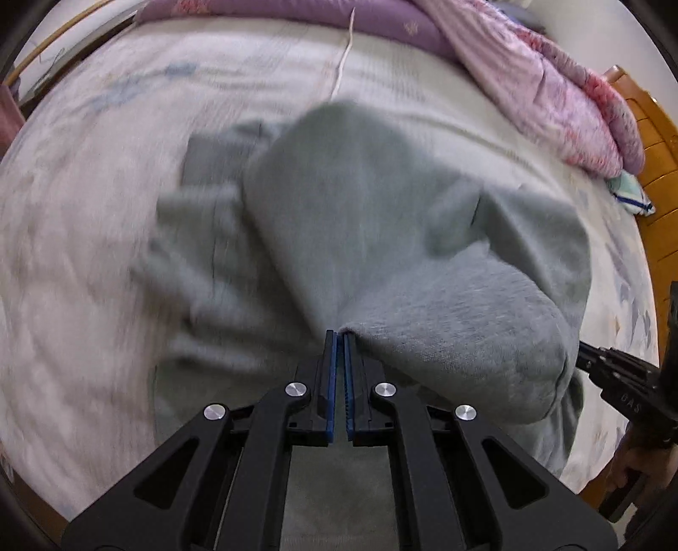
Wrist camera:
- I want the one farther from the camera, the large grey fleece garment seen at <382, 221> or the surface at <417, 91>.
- Of the large grey fleece garment seen at <382, 221> and the surface at <417, 91>, the one with the larger depth is the surface at <417, 91>.
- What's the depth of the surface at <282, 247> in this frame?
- The distance between the lens and the surface at <282, 247> is 109 millimeters.
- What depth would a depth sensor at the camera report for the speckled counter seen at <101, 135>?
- This photo doesn't show any speckled counter.
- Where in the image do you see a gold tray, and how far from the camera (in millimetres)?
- No gold tray in view, so I can't say.
